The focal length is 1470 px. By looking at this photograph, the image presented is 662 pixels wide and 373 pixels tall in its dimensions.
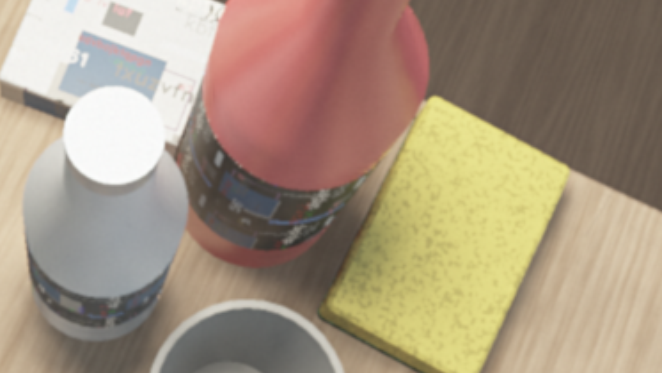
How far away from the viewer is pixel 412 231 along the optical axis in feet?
2.165

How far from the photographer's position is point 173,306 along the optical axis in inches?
26.11

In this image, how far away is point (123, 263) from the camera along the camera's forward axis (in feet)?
1.676

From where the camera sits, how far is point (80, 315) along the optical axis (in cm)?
58.8

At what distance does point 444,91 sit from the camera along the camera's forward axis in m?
1.544

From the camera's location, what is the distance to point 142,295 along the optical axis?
1.866 feet

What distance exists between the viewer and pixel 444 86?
1.545 metres

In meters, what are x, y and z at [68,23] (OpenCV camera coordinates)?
(-0.119, -0.073, 0.655)

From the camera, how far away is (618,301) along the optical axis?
701mm

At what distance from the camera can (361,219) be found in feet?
2.259
